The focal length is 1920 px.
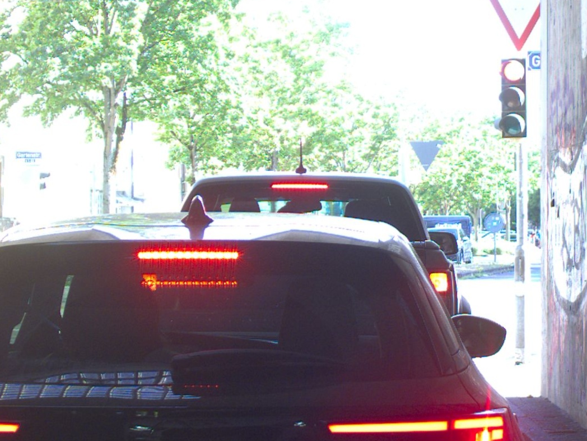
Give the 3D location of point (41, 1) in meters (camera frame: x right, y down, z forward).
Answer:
(-7.63, -6.58, 58.63)

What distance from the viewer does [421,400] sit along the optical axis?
14.7 ft

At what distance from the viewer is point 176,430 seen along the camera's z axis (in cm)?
427

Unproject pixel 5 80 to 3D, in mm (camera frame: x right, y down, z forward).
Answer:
(-8802, -4239, 59203)

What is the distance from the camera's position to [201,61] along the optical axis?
60.3m

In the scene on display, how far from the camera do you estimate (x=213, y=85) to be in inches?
2395

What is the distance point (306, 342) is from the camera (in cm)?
444

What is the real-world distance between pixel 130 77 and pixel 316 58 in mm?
20673

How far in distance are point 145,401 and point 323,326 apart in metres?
0.54

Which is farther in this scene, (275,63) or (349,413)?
(275,63)

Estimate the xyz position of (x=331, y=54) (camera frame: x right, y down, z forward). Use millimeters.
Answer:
(1569, -6688, 78039)

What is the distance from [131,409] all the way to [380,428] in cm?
57

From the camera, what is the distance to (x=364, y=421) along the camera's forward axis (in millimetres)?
4402

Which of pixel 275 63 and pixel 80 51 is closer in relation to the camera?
pixel 80 51

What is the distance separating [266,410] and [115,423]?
0.35m

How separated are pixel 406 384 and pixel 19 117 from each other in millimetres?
53707

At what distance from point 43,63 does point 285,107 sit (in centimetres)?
1158

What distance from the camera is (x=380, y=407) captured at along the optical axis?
4405 millimetres

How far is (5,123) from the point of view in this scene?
5883cm

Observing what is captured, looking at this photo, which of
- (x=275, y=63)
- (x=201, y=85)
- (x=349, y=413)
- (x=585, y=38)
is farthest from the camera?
(x=275, y=63)

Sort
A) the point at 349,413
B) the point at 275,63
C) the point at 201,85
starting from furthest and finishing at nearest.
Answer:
1. the point at 275,63
2. the point at 201,85
3. the point at 349,413

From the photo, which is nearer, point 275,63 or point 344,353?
point 344,353

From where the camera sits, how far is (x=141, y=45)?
5425 cm
